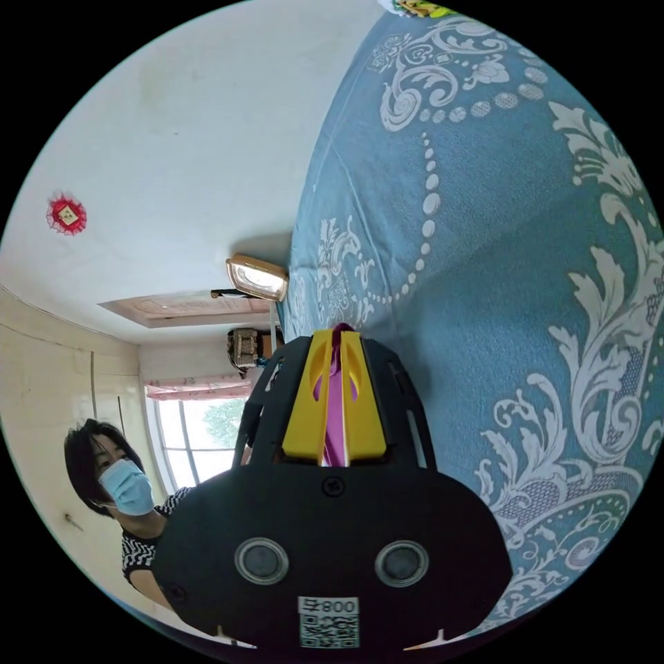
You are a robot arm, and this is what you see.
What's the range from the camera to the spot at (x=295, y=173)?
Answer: about 0.526 meters
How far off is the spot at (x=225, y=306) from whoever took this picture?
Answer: about 2.087 meters
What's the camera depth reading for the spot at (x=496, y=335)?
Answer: about 0.100 meters
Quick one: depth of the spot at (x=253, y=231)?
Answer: about 0.809 meters
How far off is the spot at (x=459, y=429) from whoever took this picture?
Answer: about 0.128 meters
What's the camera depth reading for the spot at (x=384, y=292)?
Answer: about 0.228 meters
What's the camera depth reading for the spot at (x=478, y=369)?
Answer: about 0.114 meters
